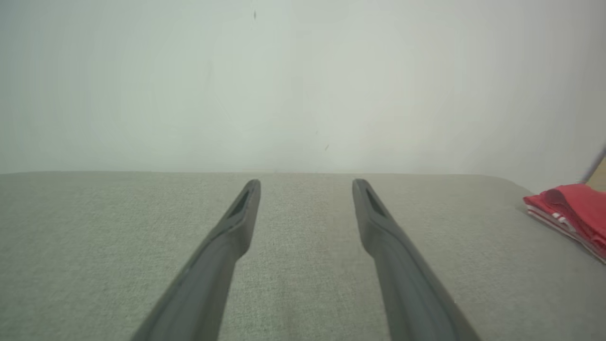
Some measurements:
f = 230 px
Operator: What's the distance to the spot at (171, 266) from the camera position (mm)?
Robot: 183 mm.
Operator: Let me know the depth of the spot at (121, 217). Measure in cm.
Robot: 22.8 cm.
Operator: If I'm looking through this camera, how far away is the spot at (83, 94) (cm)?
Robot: 38.3 cm.
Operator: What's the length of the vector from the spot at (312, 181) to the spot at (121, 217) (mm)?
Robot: 249 mm.
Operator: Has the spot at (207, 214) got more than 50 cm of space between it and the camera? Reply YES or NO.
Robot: NO.
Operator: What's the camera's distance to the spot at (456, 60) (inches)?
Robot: 20.6 in.
